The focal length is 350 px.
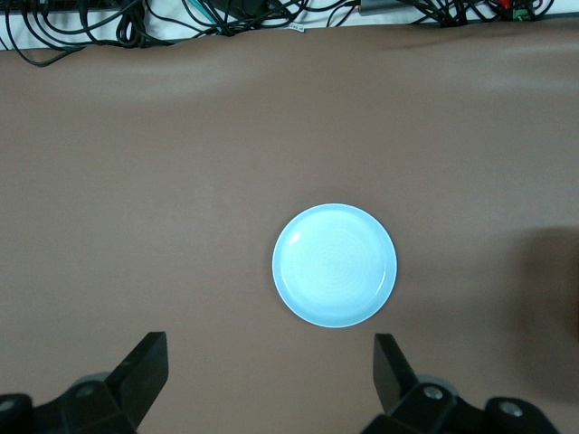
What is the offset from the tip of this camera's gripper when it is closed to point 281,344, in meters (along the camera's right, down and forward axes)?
(-0.006, 0.129, 0.378)

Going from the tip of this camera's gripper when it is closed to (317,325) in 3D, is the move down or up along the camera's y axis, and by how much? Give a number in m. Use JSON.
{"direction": "down", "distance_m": 0.100}

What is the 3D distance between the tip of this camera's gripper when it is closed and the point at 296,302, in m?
0.377

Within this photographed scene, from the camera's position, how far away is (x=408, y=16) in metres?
0.568

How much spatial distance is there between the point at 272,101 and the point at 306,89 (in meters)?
0.057

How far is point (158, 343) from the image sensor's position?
14.2cm

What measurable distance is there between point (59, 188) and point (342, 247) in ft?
1.576

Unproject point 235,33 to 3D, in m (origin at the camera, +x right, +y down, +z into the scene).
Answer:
(-0.095, -0.314, 0.585)

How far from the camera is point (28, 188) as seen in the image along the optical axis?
58.8 centimetres

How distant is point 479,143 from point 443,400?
53.4 centimetres

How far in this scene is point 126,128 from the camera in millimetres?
583

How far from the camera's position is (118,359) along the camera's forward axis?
0.559 meters

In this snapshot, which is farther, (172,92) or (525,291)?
(172,92)

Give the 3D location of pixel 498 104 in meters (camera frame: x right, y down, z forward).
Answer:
(0.323, -0.182, 0.544)

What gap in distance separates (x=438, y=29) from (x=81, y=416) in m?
0.659

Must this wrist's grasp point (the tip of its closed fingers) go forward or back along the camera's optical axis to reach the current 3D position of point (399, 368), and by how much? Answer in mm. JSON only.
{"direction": "back", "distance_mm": 44}

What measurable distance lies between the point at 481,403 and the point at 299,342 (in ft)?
0.930

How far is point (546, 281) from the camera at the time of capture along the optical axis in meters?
0.521

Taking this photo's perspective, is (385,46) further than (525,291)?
Yes

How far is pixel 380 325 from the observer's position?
0.534 metres

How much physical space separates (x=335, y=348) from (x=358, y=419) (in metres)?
0.112

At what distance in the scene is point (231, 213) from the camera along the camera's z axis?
1.842 ft

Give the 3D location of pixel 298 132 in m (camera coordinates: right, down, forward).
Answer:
(0.009, -0.142, 0.563)

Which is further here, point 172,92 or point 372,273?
point 172,92

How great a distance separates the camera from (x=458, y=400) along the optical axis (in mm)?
105
